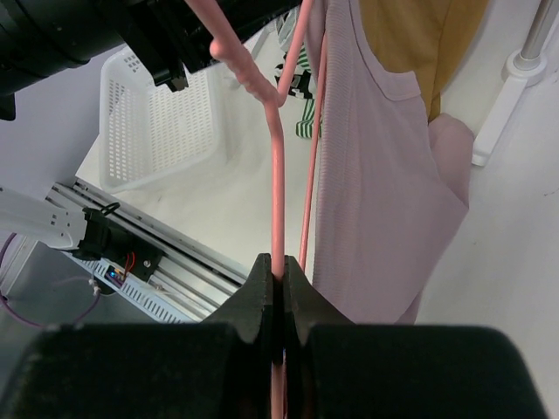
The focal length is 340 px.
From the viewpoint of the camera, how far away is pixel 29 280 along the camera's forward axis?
0.789 m

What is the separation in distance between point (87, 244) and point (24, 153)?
14.04 inches

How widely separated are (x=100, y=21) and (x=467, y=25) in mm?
539

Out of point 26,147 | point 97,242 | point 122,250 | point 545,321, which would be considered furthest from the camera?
point 26,147

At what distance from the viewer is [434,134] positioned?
0.535 metres

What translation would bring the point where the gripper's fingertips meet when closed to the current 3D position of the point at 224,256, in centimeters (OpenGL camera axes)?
(-10.6, -6.1, -48.8)

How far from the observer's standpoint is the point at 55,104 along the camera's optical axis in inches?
30.94

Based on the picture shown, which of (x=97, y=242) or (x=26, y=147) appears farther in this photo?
(x=26, y=147)

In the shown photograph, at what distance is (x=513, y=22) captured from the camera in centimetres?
58.0

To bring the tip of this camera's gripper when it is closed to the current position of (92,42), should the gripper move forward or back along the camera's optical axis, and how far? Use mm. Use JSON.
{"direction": "forward", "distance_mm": 24}

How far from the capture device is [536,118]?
20.66 inches

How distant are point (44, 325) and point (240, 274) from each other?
47.3 centimetres

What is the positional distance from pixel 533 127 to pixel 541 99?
48mm

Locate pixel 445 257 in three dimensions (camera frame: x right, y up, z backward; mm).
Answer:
(245, -67, -513)

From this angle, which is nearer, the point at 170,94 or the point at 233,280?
the point at 233,280

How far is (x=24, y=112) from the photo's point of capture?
0.737m

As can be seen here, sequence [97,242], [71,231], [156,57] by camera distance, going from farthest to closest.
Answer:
[97,242], [71,231], [156,57]

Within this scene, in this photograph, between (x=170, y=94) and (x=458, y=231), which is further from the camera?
(x=170, y=94)

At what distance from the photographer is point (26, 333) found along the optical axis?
742mm

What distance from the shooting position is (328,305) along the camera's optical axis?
8.8cm

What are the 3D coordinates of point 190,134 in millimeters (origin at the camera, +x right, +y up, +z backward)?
(-201, 171, -746)

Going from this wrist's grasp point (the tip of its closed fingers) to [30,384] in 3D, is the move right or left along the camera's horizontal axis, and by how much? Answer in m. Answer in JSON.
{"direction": "left", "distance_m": 0.021}

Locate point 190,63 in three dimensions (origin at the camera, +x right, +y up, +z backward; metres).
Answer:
(-0.051, 0.083, -0.189)

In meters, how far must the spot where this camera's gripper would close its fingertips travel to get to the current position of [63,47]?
0.154

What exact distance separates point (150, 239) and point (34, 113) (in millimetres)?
399

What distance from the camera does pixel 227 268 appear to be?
2.075 feet

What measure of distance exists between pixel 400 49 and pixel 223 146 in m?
0.329
